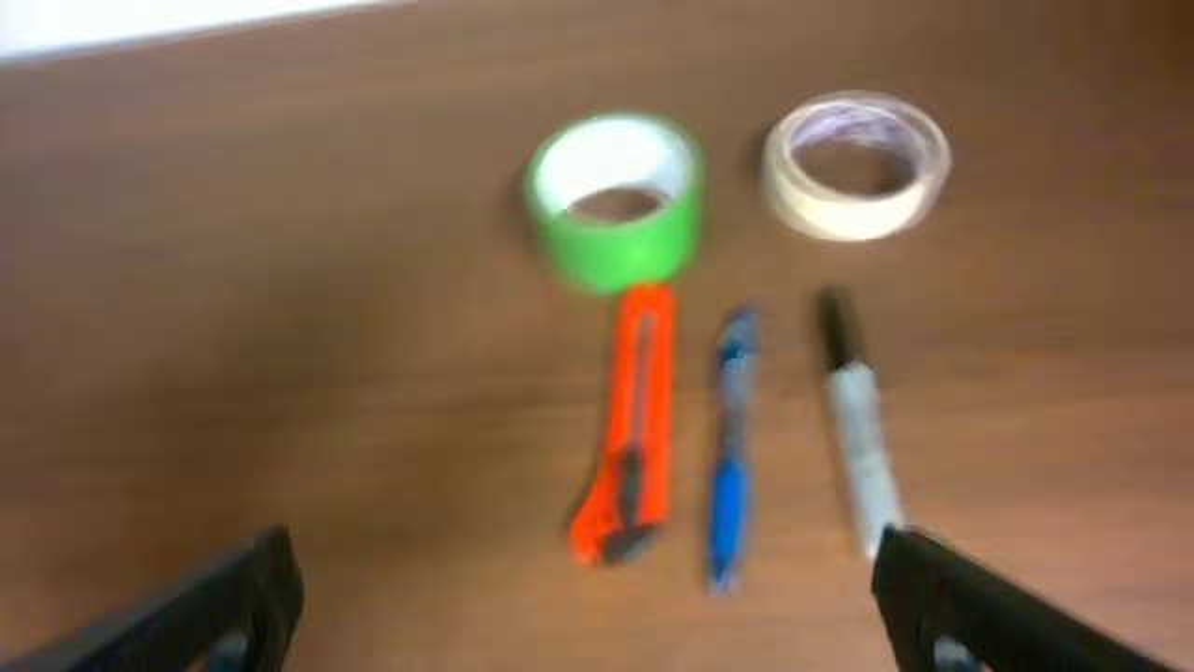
The tape roll located at x=624, y=150 is roughly 3.5 in across.
